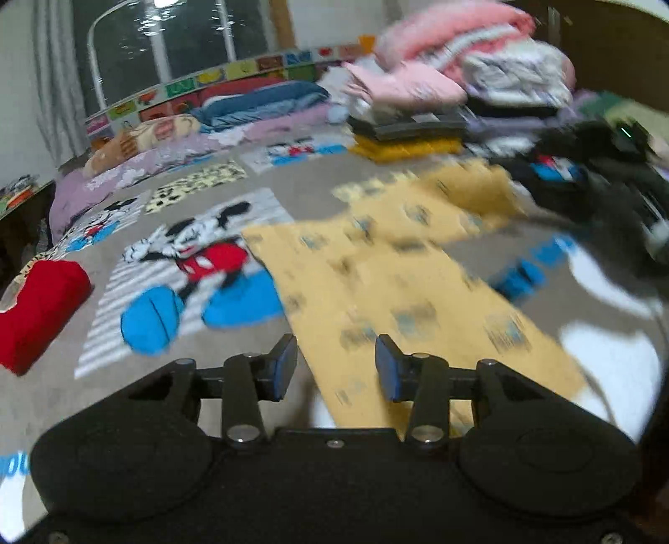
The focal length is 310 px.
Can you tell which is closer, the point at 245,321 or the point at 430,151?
the point at 245,321

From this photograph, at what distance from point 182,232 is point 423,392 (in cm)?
47.7

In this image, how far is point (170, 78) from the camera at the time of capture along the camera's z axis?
127.6 centimetres

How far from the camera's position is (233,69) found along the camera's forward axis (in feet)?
4.436

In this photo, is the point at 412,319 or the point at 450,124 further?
the point at 450,124

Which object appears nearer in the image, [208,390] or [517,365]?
[208,390]

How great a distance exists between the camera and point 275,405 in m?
0.182

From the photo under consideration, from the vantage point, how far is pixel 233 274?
31.8 cm

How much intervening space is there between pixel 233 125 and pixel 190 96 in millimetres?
514

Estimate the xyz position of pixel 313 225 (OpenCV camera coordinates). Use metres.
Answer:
(-0.027, -0.052, 0.367)

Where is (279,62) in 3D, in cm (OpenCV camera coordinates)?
(-31.6, -114.1, 142.8)

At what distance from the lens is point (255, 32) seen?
4.420 feet

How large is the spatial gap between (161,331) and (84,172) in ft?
4.350

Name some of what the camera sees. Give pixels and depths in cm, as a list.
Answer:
- yellow patterned garment (376, 267): 27.1 cm

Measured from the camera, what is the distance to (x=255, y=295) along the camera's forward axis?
28.2 centimetres

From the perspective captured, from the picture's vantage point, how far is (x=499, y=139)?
57.8cm

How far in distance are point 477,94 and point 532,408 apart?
0.667 metres

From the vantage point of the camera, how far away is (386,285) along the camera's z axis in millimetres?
251
